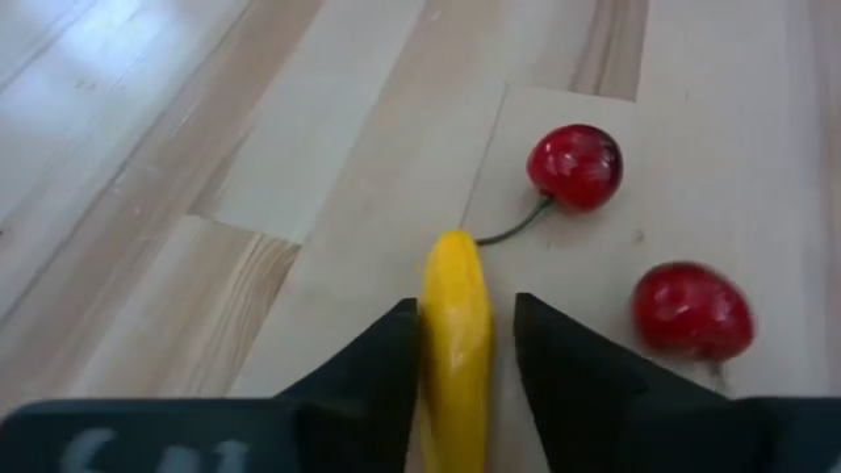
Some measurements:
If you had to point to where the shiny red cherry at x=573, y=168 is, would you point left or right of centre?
right
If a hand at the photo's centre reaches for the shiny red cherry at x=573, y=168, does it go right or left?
right
